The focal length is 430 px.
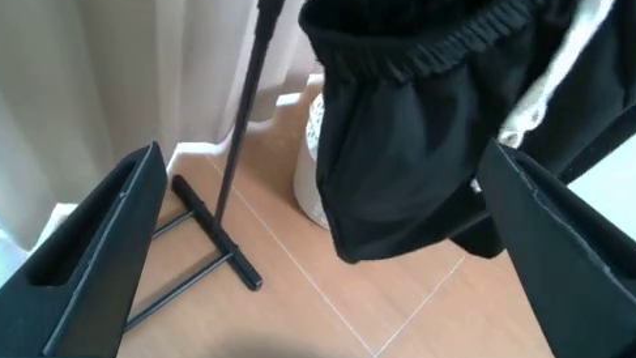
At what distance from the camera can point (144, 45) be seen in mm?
818

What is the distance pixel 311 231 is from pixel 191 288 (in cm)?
40.0

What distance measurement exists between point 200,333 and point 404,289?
0.62m

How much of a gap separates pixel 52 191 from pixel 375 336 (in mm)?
945

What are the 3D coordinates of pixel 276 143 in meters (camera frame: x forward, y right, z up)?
(1.487, -0.149, 0.126)

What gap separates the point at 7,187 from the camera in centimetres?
83.8

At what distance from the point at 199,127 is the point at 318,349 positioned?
2.372ft

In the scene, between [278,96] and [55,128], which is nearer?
[55,128]

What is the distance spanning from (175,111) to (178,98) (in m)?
0.04

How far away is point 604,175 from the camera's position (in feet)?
4.60

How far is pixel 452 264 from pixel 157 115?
3.371 ft

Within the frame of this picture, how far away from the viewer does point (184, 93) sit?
1.14m

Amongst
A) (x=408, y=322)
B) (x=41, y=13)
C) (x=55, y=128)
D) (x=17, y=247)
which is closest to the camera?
(x=41, y=13)

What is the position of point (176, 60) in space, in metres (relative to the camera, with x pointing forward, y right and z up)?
(0.999, -0.338, 0.283)

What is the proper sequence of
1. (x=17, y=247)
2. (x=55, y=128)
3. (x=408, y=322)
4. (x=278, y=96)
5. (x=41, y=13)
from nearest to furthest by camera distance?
(x=41, y=13) → (x=55, y=128) → (x=17, y=247) → (x=408, y=322) → (x=278, y=96)

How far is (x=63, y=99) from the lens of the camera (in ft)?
2.47

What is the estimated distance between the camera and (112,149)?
111.7 cm

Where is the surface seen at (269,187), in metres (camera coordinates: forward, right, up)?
(1.384, -0.160, -0.026)

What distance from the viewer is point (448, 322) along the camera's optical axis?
4.340 ft

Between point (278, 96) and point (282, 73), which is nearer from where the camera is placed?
point (282, 73)

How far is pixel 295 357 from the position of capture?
1135mm

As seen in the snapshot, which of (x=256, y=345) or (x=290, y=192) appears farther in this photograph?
(x=290, y=192)

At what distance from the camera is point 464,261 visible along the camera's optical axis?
145.3cm
